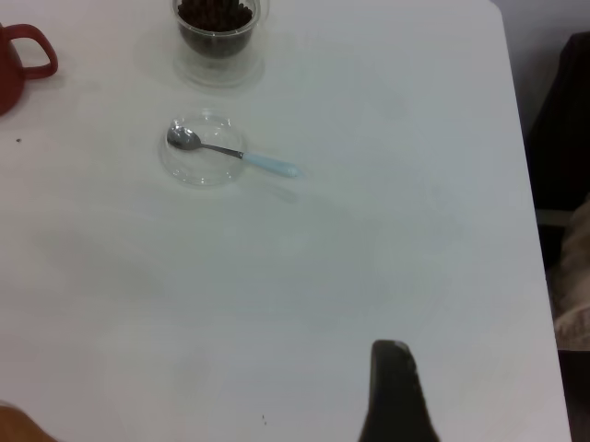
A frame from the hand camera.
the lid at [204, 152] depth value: 55.4 cm
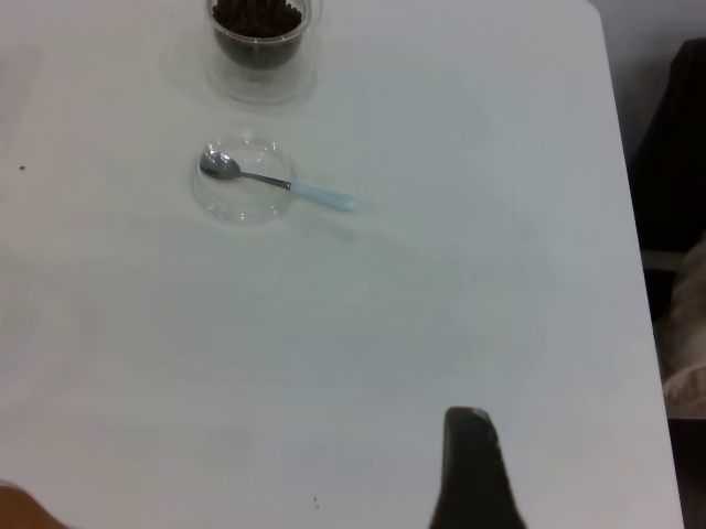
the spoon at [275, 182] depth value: 55.7 cm
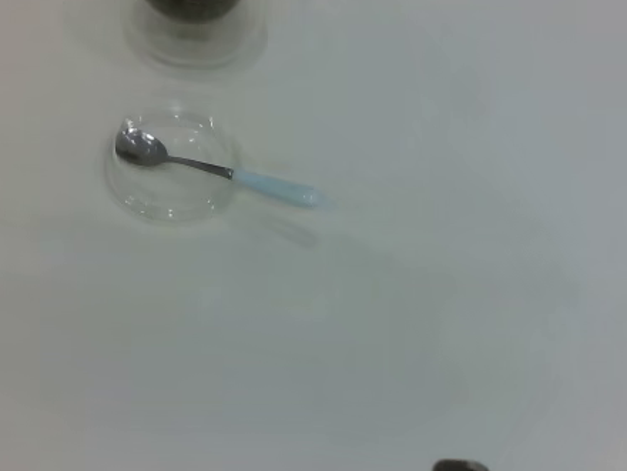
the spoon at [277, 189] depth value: 55.8 cm
